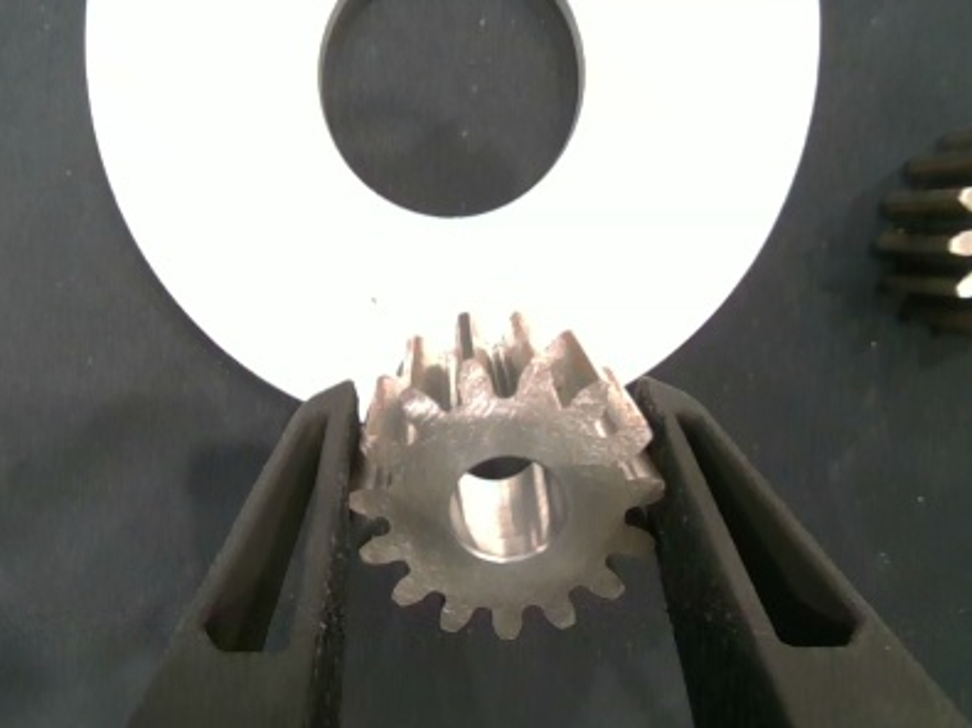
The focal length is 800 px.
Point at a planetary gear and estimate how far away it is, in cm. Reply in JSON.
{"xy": [510, 505], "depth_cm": 11.6}
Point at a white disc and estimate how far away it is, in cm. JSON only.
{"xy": [313, 271], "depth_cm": 15.9}
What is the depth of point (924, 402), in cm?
17.3
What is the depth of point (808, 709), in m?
0.07
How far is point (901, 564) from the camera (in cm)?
18.2
